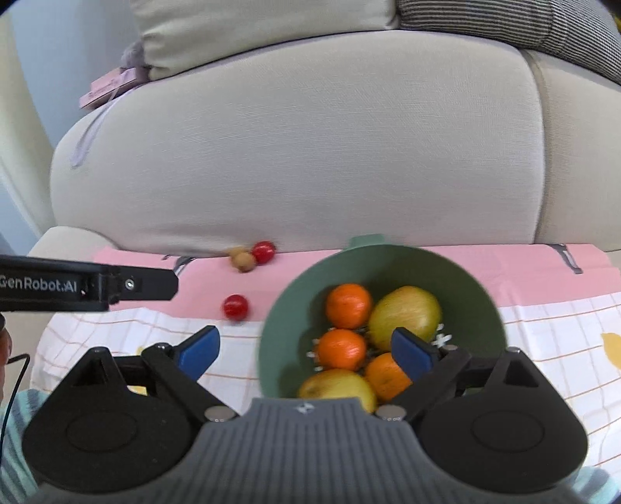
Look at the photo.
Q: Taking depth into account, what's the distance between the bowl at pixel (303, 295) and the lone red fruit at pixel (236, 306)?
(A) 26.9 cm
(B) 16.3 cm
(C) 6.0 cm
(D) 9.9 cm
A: D
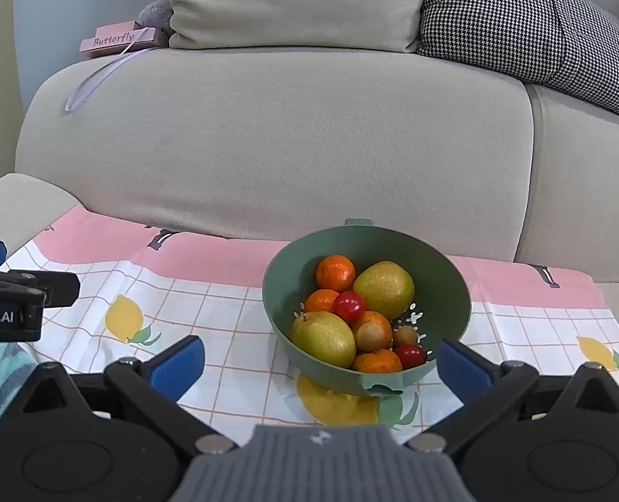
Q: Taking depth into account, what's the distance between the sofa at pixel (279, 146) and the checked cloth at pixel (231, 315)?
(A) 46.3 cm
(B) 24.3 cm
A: B
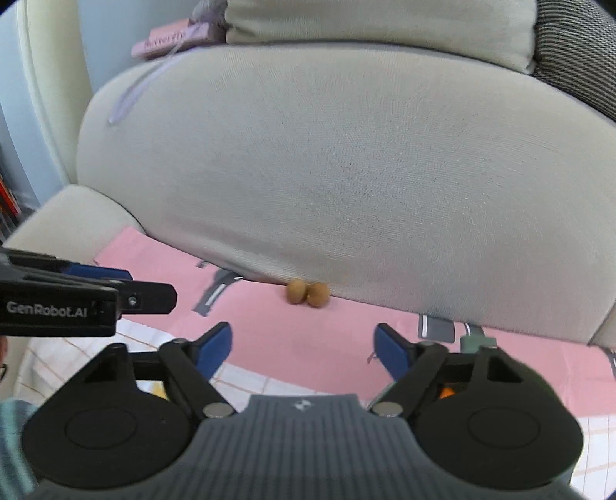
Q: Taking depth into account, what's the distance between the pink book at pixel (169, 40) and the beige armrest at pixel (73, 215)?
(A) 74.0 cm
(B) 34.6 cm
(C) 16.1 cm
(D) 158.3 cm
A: B
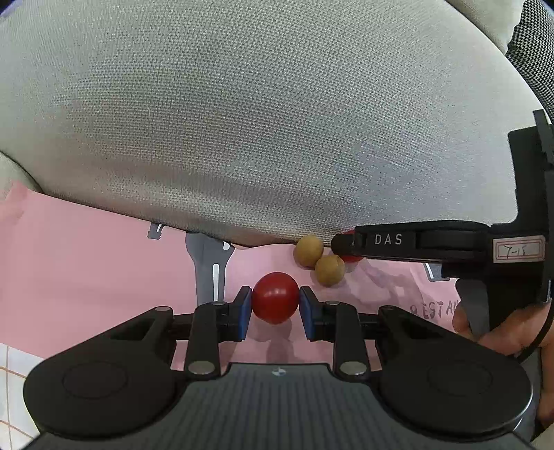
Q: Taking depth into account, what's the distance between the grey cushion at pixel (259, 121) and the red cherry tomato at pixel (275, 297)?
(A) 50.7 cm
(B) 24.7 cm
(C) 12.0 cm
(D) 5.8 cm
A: C
